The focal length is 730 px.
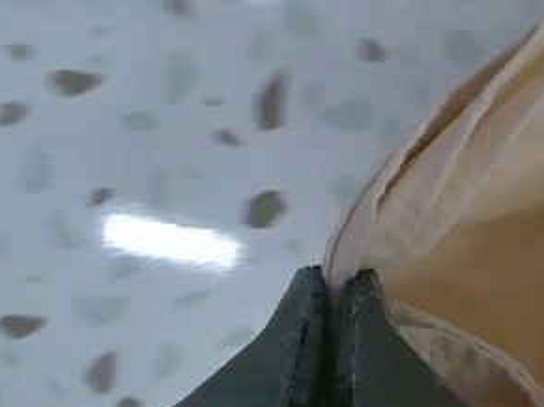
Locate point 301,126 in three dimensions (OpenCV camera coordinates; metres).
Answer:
(0.013, -0.031, 0.296)

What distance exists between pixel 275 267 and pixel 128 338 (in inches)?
2.78

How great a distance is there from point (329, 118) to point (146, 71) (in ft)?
0.246

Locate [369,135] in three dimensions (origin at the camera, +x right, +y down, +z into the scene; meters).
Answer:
(0.040, -0.028, 0.293)

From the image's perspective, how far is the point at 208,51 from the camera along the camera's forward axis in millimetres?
292

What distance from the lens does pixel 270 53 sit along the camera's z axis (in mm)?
290

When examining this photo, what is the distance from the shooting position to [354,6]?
11.09 inches

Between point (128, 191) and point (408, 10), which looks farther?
point (128, 191)

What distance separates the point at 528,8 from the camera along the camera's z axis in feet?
0.899

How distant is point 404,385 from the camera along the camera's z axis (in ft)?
0.284

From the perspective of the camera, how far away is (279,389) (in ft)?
0.288

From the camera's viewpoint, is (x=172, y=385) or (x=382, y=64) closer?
(x=382, y=64)

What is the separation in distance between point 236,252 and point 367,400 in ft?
0.757

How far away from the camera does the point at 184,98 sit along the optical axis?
0.977 ft

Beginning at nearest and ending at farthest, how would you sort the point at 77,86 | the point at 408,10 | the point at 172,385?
the point at 408,10 < the point at 77,86 < the point at 172,385

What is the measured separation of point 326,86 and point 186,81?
0.056m

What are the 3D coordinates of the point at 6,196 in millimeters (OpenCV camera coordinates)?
(-107, -3, 316)

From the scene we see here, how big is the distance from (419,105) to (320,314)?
188 mm

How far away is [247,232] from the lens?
309 millimetres

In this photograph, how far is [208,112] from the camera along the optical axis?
0.979 feet

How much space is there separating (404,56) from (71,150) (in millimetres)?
139

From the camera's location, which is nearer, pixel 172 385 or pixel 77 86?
pixel 77 86

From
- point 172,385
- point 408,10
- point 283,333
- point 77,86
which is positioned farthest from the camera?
point 172,385
